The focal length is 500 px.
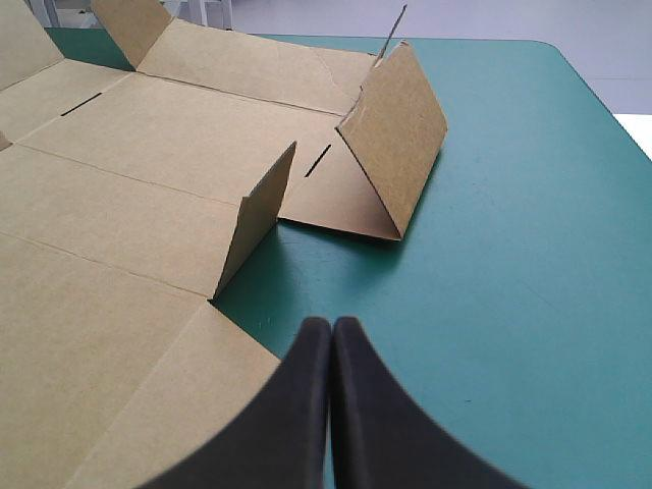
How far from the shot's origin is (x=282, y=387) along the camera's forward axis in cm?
8.6

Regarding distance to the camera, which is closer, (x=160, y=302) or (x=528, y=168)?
(x=160, y=302)

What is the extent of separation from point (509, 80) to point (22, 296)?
54.9cm

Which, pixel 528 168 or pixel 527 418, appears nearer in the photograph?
pixel 527 418

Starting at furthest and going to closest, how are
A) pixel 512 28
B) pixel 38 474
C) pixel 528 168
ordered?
pixel 512 28, pixel 528 168, pixel 38 474

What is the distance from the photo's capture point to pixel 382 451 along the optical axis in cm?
6.8

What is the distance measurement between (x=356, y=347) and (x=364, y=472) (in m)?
0.039

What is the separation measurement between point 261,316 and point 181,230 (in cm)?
10.6

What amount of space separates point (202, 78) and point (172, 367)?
1.261 feet

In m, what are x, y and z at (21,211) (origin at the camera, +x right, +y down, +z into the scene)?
(-0.236, -0.007, 0.396)

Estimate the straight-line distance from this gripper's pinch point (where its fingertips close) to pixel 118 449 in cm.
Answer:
19.3

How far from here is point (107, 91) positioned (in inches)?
21.78

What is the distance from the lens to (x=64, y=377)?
29.0cm

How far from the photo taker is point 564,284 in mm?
359

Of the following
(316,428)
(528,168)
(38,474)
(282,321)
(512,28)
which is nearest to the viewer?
(316,428)

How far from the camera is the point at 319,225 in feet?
1.302

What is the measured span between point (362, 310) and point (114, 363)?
0.155 metres

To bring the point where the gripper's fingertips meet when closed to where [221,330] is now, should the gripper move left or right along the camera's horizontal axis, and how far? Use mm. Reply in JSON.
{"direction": "left", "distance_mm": 66}

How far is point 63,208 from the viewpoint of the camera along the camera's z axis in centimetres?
40.2

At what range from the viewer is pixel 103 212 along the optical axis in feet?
1.315

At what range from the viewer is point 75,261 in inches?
14.11

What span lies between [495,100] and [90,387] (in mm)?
489

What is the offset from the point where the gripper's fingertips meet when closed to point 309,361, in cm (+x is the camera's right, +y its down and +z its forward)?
(-0.4, -0.6, -2.7)

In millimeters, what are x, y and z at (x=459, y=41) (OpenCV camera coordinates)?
(187, -247, 697)

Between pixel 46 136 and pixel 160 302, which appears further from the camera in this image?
pixel 46 136

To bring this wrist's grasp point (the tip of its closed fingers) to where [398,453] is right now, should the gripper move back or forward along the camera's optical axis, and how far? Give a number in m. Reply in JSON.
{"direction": "back", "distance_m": 0.055}

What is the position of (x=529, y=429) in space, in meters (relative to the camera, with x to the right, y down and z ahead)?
(0.111, 0.113, 0.275)
